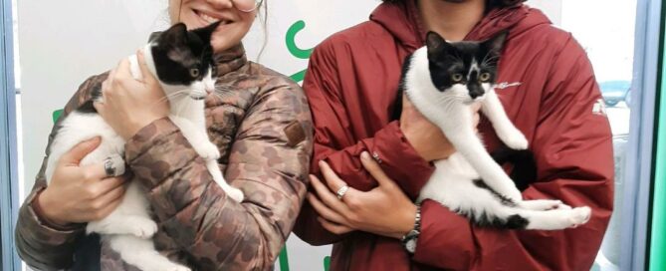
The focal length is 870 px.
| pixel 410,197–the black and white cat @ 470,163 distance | 0.1 metres |
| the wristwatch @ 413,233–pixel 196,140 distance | 0.3 metres |
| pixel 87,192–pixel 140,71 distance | 0.2 metres |
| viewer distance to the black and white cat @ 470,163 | 1.3 metres |
